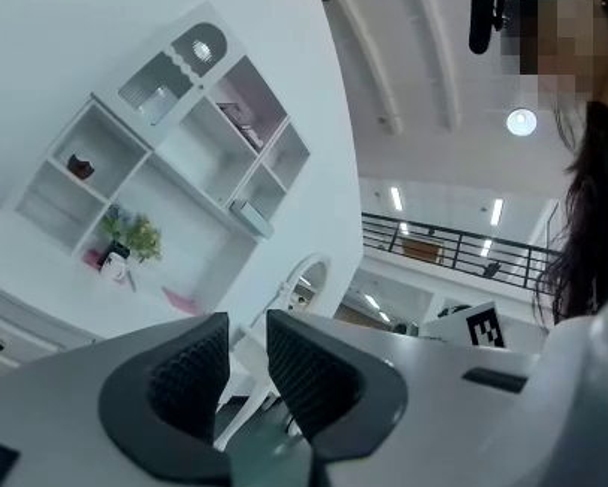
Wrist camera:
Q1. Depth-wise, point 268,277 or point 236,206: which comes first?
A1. point 236,206

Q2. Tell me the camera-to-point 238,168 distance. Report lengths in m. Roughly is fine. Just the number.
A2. 1.0

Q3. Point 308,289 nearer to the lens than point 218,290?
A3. no

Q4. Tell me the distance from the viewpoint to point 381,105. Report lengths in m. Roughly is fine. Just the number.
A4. 4.9

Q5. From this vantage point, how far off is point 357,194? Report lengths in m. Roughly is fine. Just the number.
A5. 2.5

